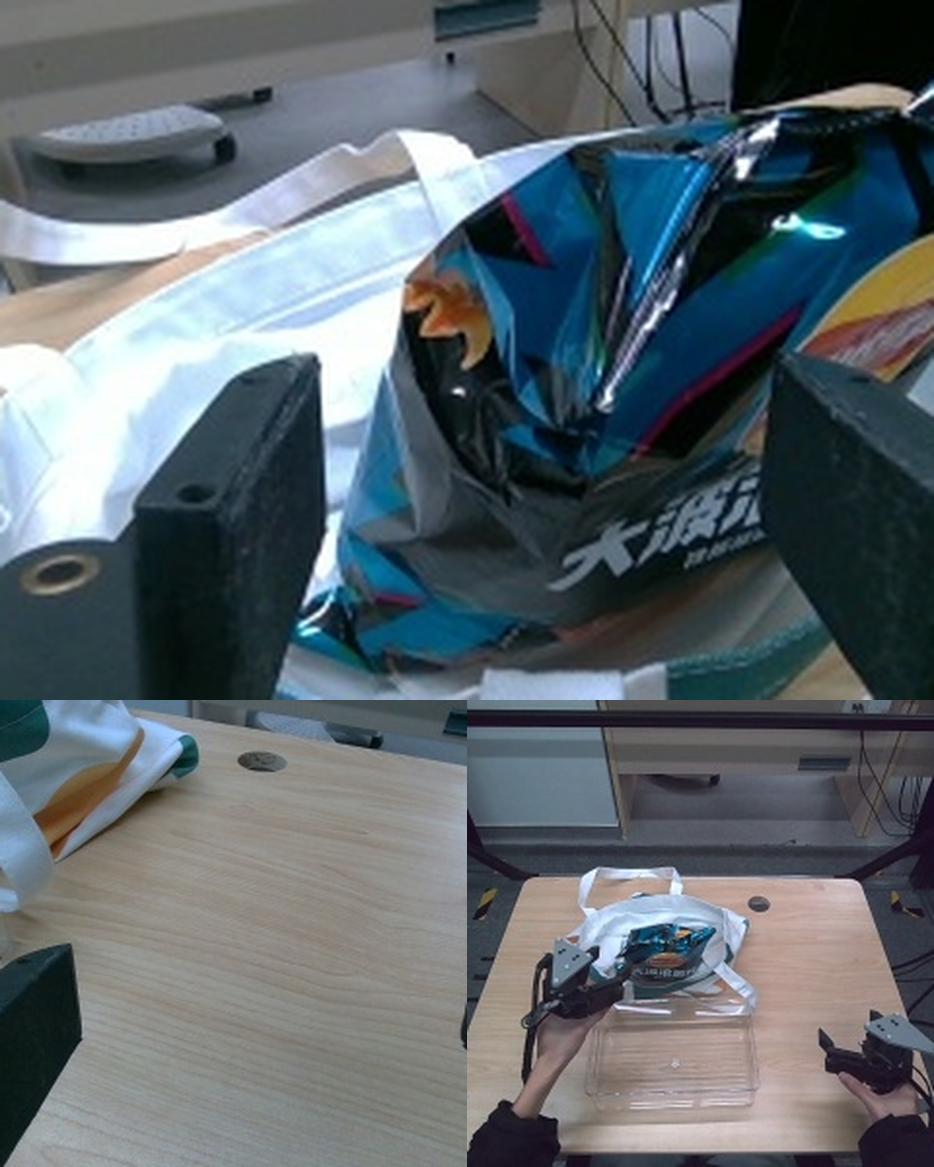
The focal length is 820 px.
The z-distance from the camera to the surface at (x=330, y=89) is 211cm.
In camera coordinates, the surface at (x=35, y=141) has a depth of 175cm.
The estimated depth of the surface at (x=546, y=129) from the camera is 184cm.
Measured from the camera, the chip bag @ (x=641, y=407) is 13cm away.
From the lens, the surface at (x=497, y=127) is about 192cm away.
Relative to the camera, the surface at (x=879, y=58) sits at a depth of 146cm.
